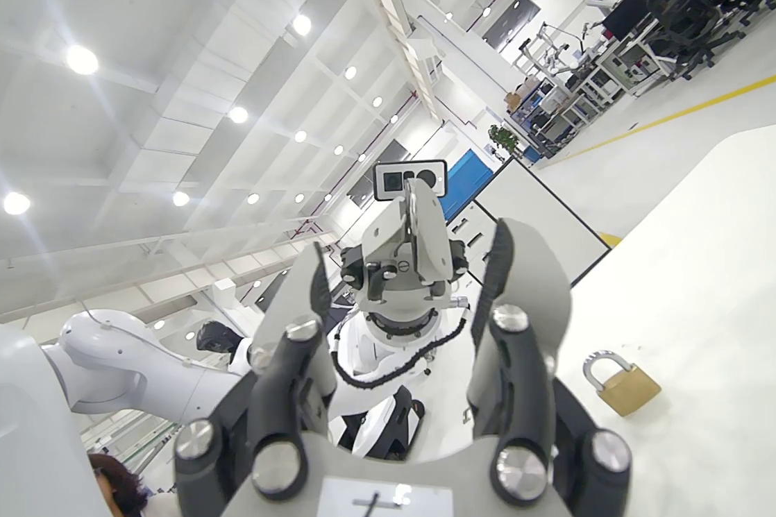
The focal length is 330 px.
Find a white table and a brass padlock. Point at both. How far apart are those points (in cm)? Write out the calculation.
White table: pixel (722, 282), depth: about 30.5 cm
Brass padlock: pixel (620, 384), depth: about 28.7 cm
Gap across the image: about 14.4 cm
Depth gap = 30.5 - 28.7 = 1.8 cm
Total distance = sqrt(gap across the image^2 + depth gap^2) = sqrt(14.4^2 + 1.8^2) = 14.5 cm
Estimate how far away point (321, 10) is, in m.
3.58
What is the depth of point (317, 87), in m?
4.50
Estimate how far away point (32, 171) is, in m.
2.64
